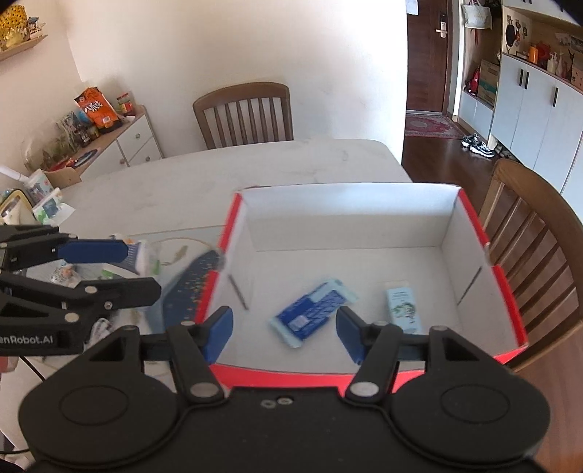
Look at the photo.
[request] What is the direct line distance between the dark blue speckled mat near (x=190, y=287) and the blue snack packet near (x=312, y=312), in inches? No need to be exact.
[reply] Approx. 7 inches.
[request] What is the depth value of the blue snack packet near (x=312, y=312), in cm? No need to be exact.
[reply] Approx. 30 centimeters.
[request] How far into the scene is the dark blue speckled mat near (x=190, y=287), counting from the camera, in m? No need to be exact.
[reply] Approx. 0.37 meters.
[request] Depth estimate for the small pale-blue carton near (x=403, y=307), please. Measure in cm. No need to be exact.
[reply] Approx. 26 centimeters.
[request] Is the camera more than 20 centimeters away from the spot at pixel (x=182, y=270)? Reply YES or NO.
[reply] YES.
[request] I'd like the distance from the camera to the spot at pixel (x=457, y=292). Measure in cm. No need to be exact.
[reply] Approx. 29 centimeters.
